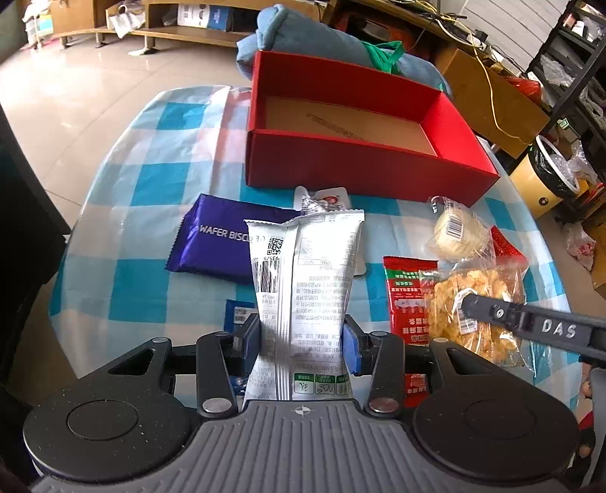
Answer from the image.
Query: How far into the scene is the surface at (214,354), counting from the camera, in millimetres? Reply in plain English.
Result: In this image, the depth of the surface at (214,354) is roughly 86 mm.
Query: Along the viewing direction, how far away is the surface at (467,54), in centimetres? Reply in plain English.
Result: The distance from the camera to the surface at (467,54) is 60.2 cm.
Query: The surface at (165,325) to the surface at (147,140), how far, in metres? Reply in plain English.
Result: The segment joining the surface at (165,325) and the surface at (147,140) has a length of 0.215 m.
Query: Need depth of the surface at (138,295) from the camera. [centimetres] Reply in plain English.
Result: Measured from the camera, the surface at (138,295) is 20.5 cm away.
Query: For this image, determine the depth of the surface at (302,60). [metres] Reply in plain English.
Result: The camera sees the surface at (302,60) at a depth of 0.307 m.
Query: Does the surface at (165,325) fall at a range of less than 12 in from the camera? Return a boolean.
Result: true
